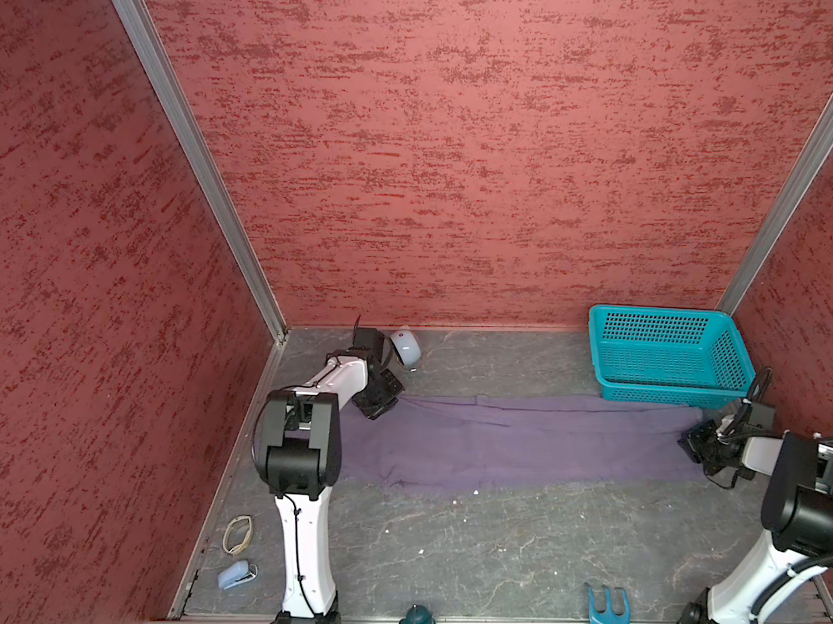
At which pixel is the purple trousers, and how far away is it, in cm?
(420, 445), 99.5 cm
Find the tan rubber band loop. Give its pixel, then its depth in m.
(235, 549), 0.845 m
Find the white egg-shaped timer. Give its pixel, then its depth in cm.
(407, 348), 109.8 cm
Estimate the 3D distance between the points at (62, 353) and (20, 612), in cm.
32.7
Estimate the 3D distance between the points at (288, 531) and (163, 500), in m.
0.364
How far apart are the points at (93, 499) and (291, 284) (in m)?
0.653
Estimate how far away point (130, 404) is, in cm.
73.8
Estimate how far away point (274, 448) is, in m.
0.596
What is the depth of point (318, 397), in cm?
60.8
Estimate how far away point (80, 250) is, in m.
0.644
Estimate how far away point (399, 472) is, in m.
0.959
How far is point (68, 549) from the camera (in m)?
0.628
